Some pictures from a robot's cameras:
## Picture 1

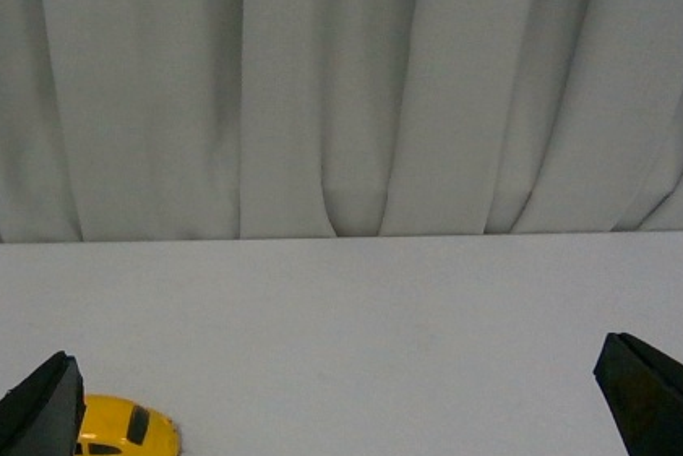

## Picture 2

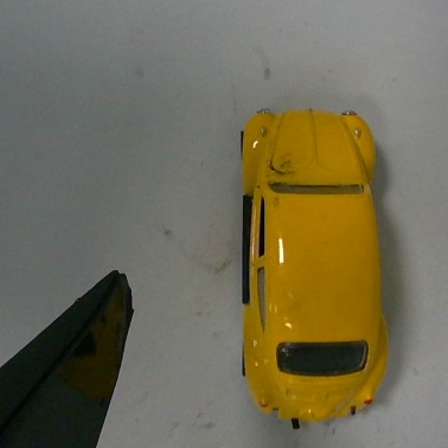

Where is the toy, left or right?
right
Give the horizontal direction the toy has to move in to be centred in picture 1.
right
